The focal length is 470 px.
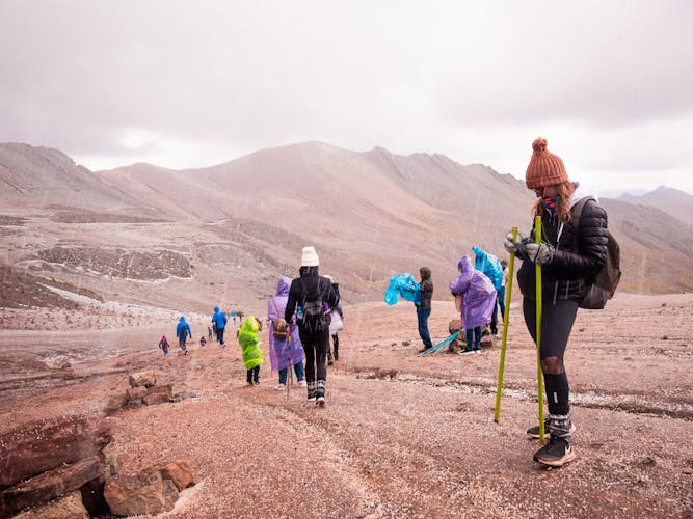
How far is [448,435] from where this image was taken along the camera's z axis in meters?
4.80

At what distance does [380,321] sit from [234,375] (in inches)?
490

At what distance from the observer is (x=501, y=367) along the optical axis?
172 inches

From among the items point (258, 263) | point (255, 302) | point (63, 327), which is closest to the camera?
point (63, 327)

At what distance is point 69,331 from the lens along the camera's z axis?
26.9 meters

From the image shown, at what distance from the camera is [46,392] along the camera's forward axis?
39.2 feet

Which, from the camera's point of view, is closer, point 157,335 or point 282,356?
point 282,356

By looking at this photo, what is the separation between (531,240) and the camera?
3774 millimetres

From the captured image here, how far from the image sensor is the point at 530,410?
548cm

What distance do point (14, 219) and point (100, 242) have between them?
1745cm

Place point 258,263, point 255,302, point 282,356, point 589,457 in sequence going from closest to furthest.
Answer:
point 589,457, point 282,356, point 255,302, point 258,263

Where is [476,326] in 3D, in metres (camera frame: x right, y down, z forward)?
(2.81, 1.46, 10.41)

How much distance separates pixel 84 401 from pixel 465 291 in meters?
8.35

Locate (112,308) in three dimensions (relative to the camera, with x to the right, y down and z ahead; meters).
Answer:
(-17.01, 3.60, 33.97)

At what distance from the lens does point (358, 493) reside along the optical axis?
12.4 ft

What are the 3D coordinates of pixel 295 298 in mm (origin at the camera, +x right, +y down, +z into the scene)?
(-719, 551, 6648)

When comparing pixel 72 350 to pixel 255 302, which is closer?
pixel 72 350

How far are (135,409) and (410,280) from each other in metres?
6.66

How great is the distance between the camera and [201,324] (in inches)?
1311

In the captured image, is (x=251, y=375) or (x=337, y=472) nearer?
(x=337, y=472)

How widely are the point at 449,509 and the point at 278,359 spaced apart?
19.5 feet

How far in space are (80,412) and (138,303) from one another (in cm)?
3124

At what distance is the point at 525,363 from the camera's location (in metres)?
8.66
